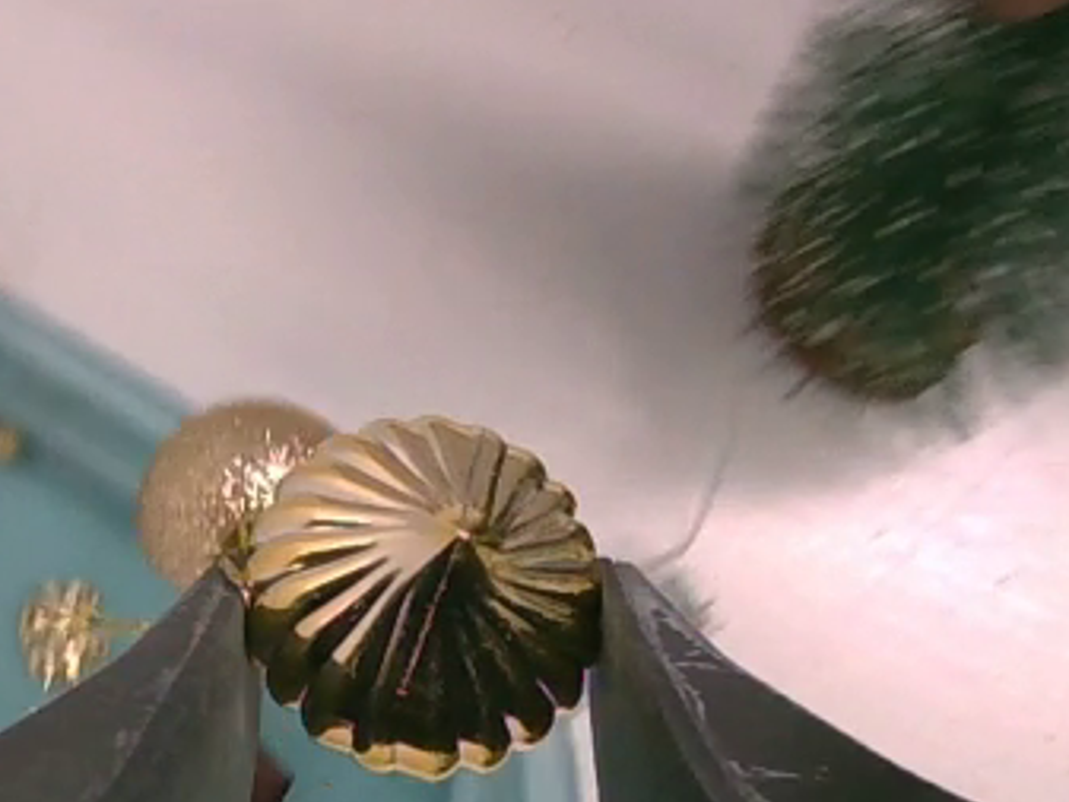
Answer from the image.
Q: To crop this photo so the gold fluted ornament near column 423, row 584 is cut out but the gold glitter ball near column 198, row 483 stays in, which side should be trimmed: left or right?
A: Right.
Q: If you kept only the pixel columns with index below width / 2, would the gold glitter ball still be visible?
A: Yes.
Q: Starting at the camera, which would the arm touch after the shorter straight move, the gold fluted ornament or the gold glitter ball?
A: The gold fluted ornament.
